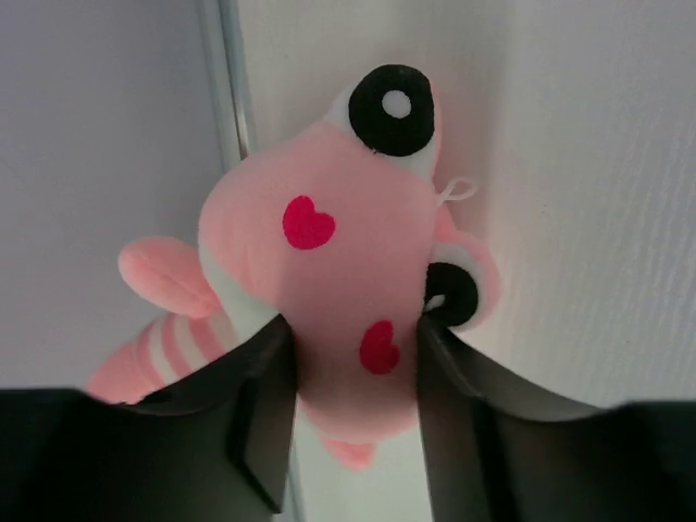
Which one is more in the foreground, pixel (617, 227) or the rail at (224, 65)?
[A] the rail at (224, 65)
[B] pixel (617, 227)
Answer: B
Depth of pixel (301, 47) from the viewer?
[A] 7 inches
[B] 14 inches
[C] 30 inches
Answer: A
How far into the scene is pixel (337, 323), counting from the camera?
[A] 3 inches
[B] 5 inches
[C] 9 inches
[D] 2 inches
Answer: B
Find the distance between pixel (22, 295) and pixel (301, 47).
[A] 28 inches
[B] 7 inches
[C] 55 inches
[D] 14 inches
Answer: B
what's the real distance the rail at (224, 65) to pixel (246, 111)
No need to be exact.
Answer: 1 inch
